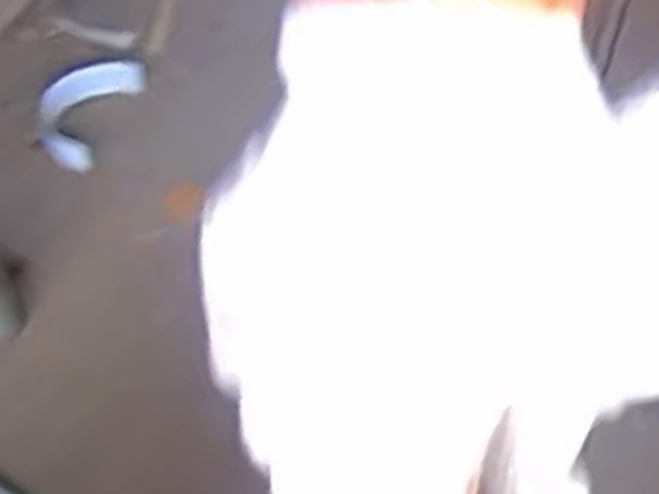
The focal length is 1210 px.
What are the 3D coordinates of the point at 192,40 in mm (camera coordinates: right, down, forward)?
(-150, -227, 1368)

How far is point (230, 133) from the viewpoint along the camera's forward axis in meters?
1.27

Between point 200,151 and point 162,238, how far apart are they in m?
0.12

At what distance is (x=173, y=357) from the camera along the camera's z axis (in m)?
1.10

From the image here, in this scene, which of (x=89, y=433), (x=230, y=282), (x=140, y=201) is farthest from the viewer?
(x=140, y=201)

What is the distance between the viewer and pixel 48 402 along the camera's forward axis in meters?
1.08

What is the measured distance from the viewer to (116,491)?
1.01 m

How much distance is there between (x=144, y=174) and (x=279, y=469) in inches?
37.47

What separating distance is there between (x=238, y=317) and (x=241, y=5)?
1.12 meters

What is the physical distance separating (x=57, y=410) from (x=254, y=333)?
814 mm

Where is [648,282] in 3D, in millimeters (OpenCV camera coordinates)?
(86, 9, 319)

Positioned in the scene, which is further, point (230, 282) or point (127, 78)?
point (127, 78)

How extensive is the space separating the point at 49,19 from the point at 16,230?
252 mm

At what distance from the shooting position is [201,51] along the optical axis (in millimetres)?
1371

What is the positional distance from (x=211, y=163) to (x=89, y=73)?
0.594ft

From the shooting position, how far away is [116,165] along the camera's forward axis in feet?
4.09

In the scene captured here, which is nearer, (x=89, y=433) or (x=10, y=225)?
(x=89, y=433)

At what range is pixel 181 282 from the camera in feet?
3.74

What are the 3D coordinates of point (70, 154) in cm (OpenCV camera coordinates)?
(-25.7, -9.1, 123.2)

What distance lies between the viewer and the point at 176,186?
4.004ft

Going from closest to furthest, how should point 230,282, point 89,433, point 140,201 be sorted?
point 230,282
point 89,433
point 140,201

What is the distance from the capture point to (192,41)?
136.7 cm
